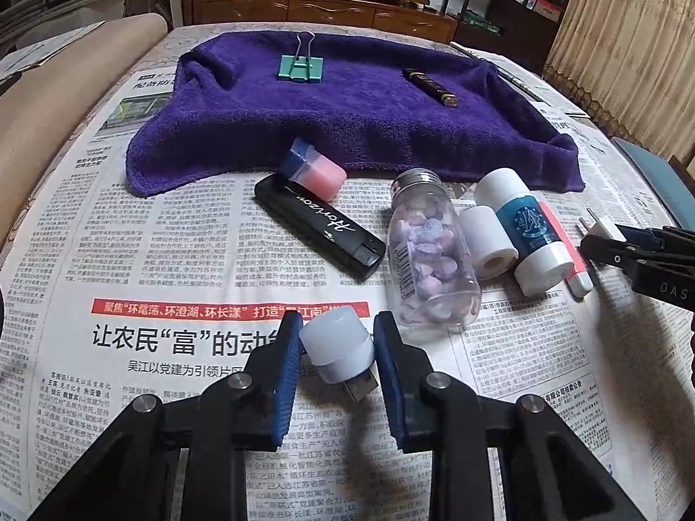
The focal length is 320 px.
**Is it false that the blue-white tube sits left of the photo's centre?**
yes

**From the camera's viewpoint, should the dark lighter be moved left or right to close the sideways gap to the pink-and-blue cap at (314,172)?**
left

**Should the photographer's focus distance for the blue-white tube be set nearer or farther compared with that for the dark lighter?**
nearer

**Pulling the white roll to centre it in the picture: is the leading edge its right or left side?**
left

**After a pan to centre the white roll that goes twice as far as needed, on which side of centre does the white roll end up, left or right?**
left

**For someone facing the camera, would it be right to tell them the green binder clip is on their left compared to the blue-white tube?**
no

